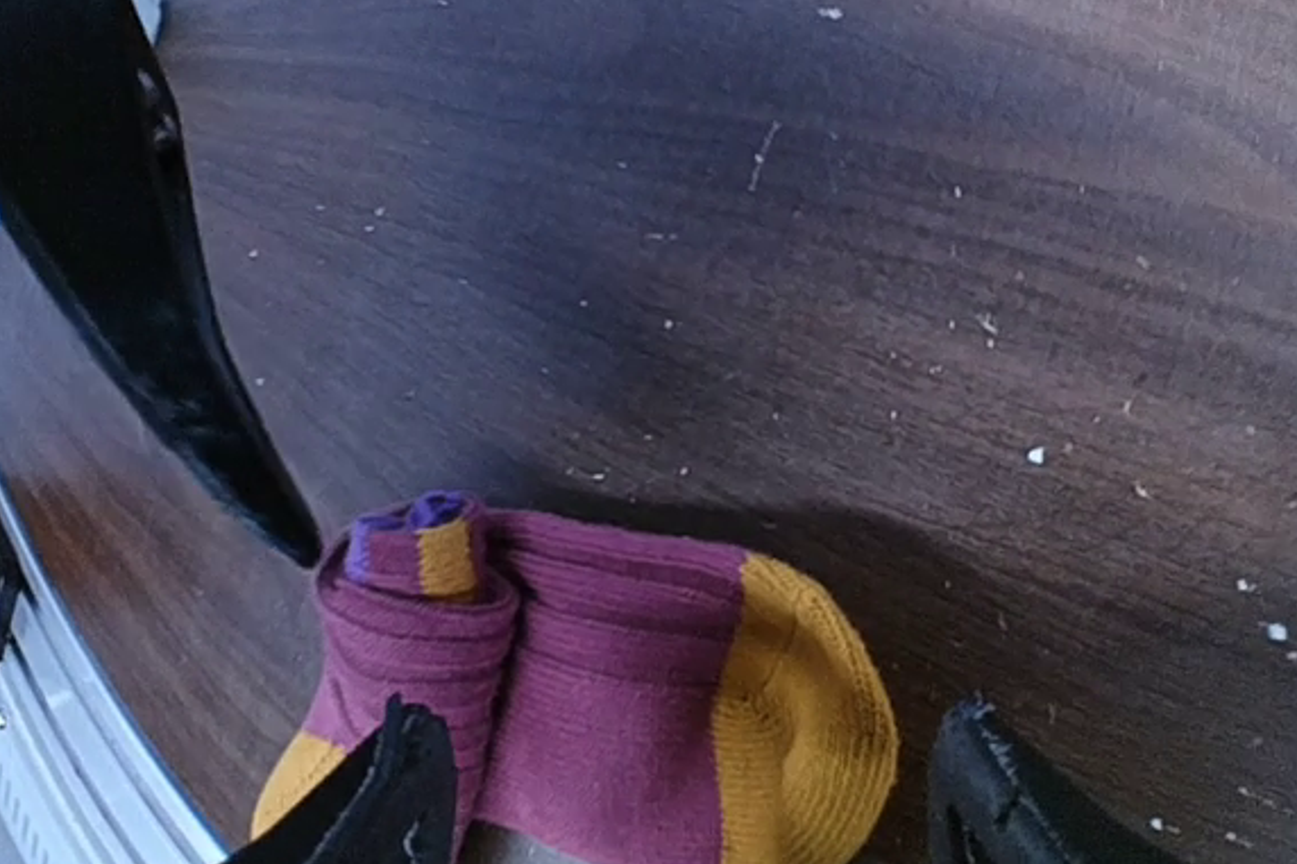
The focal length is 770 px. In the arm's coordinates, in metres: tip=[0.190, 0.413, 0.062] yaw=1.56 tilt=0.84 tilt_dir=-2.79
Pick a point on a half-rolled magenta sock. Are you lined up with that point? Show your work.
Half-rolled magenta sock: at (660, 704)
Spot straight below the gripper: (766, 711)
Gap right in the image ≈ -0.020 m
Gap up in the image ≈ 0.001 m
Image right, in the arm's axes = (cos(yaw), sin(yaw)) = (cos(1.56), sin(1.56)) = (0.011, 1.000)
Image up, in the arm's axes = (-sin(yaw), cos(yaw)) = (-1.000, 0.011)
Move = gap right × image right + gap up × image up = -0.020 × (0.011, 1.000) + 0.001 × (-1.000, 0.011) = (-0.001, -0.020) m
Target = tip + move = (0.190, 0.413) + (-0.001, -0.020) = (0.189, 0.393) m
Length of the move = √((-0.001)² + (-0.020)²) = 0.02002 m
Lined up (within 0.02 m)? 0.02002 ≥ 0.02, so no
